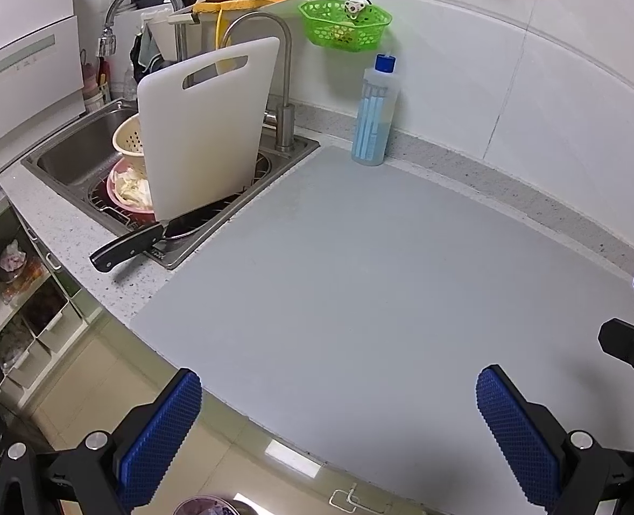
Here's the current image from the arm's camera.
Operator: how far between the point at x=345, y=294 and the grey mat located at x=379, y=274
Answer in m. No need to be exact. Reply in plain English.
Robot: Between the point at x=345, y=294 and the grey mat located at x=379, y=274, the distance is 0.06 meters.
Operator: What's the camera depth reading for the white cutting board in m? No need to be exact. Reply in plain English.
Robot: The range from the camera to the white cutting board is 0.41 meters.
Operator: Give a pixel on a sink, and its distance along the optical axis in m.
Robot: x=83, y=155, 0.79 meters
Operator: The point at x=246, y=157 nearer to the lens than the point at x=147, y=423? (yes/no)
Robot: no
Operator: At which pixel can you see the green basket, and how far away, in m?
Robot: x=344, y=23, 0.42 meters
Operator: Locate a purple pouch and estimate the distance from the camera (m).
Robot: This image doesn't seem to have a purple pouch in it.
